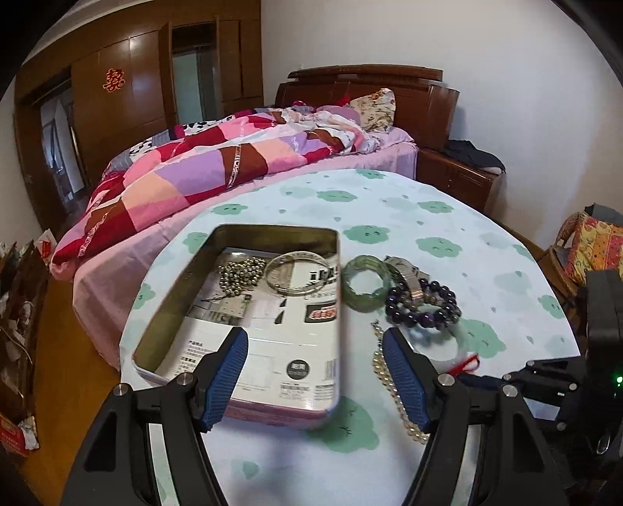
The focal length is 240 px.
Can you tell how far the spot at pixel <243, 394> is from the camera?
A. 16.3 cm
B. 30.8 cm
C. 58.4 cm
A
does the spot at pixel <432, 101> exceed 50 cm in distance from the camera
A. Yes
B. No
A
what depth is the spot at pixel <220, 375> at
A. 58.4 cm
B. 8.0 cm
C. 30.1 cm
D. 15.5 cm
B
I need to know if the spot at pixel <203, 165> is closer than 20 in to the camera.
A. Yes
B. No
B
